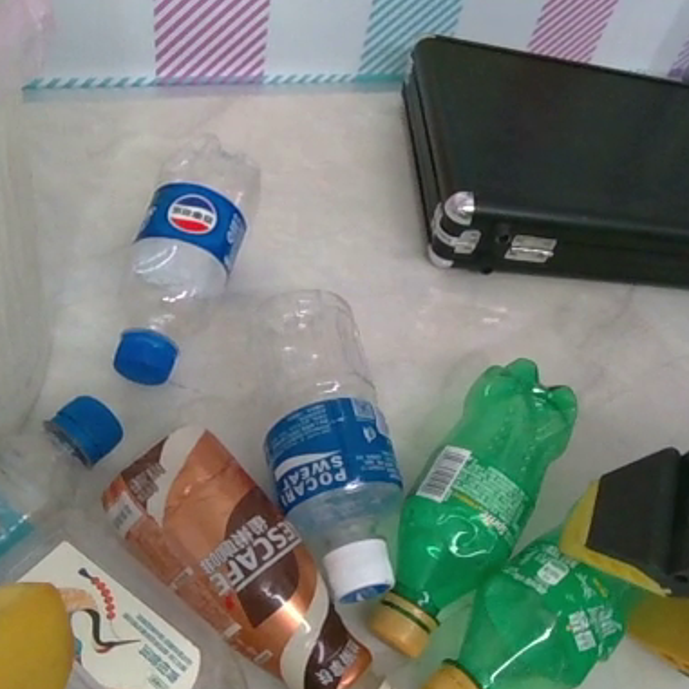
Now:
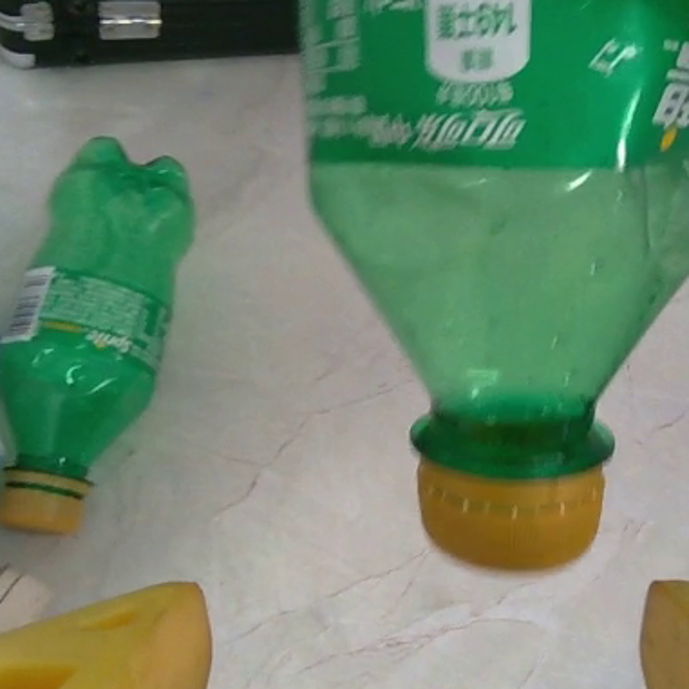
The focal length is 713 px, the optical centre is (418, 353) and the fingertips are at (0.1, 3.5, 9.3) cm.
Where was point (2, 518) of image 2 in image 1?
[374, 627]
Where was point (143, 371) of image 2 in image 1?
[506, 551]
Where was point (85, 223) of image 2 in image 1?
[497, 423]
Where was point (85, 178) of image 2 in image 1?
[504, 387]
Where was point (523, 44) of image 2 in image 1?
out of view
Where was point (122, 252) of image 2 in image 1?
[518, 454]
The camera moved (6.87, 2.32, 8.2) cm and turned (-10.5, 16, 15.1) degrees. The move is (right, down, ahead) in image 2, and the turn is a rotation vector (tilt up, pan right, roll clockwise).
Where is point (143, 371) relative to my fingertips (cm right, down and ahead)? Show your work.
Match in image 1: (506, 551)
Lens distortion: small
With the camera's turn undone = (506, 551) rotated by (10.5, -16, -15.1) degrees = (338, 413)
Shift in x = 338 - 143 = 195 px
Pixels from centre = 338 - 418 = -80 px
Depth = (focal length * move right - pixels from centre * move ahead) / shift = (713 * 6.87 - (-80) * 8.2) / 195 = (4898.31 - (-656)) / 195 = 5554.31 / 195 = 28.5 cm
Right of the camera = (x - centre x) * depth / focal length = (143 - 418) * 28.5 / 713 = -11.0 cm
Down from the camera = (y - centre y) * depth / focal length = (371 - 353) * 28.5 / 713 = 0.7 cm
From the fingertips = (right, down, depth) - fingertips = (-11.0, 0.7, 28.5) - (0.1, 3.5, 9.3) = (-11.1, -2.8, 19.2) cm
Between the fingers? no
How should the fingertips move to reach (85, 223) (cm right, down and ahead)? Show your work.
Match in image 1: (497, 423)
Lens distortion: small
With the camera's turn undone = (497, 423) rotated by (10.5, -16, -15.1) degrees = (296, 296)
Shift in x = 296 - 85 = 211 px
Pixels from centre = 296 - 418 = -122 px
Depth = (focal length * move right - pixels from centre * move ahead) / shift = (713 * 6.87 - (-122) * 8.2) / 211 = (4898.31 - (-1000.4)) / 211 = 5898.71 / 211 = 28.0 cm
Right of the camera ~ -13.2 cm
Down from the camera ~ -5.2 cm
From the fingertips = (right, down, depth) - fingertips = (-13.2, -5.2, 28.0) - (0.1, 3.5, 9.3) = (-13.3, -8.7, 18.7) cm
Between the fingers? no
